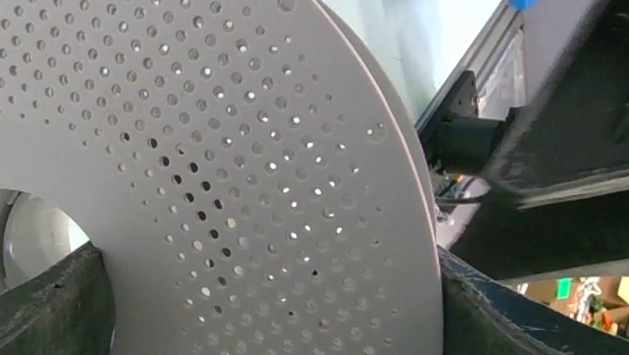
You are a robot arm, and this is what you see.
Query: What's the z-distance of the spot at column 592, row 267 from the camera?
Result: ~7.7 in
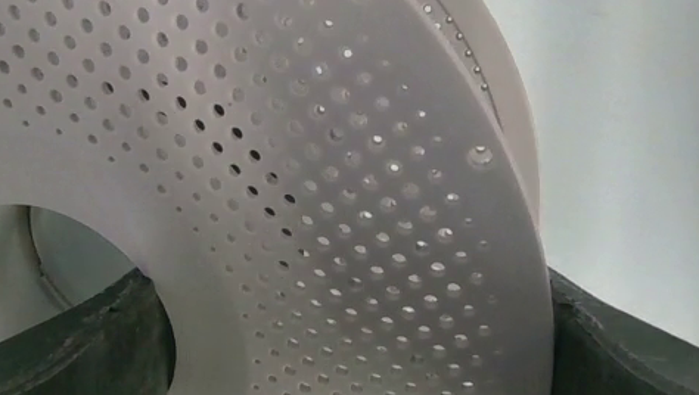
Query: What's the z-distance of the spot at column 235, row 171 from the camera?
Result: ~3.9 in
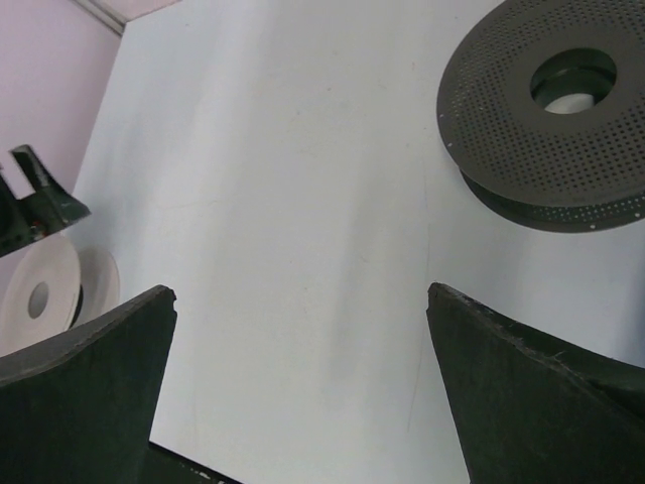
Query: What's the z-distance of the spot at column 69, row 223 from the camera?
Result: ~19.1 in
